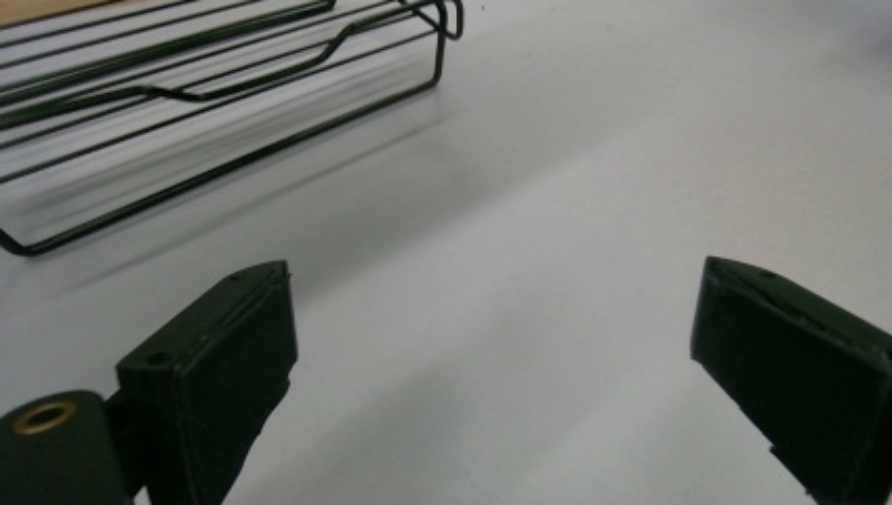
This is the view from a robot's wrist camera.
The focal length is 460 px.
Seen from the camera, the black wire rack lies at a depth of 22.2 cm.
